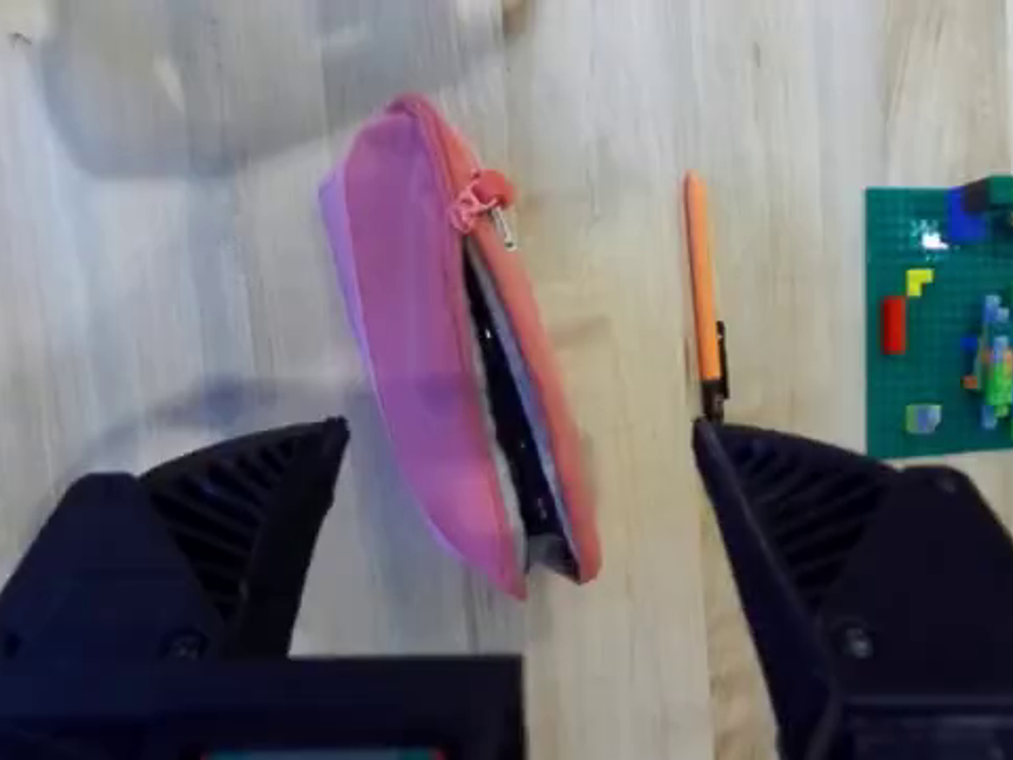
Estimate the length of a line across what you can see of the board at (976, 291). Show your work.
Physical size: about 16.3 cm
Edges: (976, 182), (978, 450)
Size in pixels = sqrt((978 - 976)^2 + (450 - 182)^2) = 268 px
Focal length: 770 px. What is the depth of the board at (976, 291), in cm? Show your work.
Depth = focal length * physical size / size in pixels = 770 * 16.3 / 268 = 46.8 cm
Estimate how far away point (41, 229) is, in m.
0.34
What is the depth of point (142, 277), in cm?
35.7
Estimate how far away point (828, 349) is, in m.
0.45
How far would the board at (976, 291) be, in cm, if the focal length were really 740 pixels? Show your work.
Depth = focal length * physical size / size in pixels = 740 * 16.3 / 268 = 45.0 cm
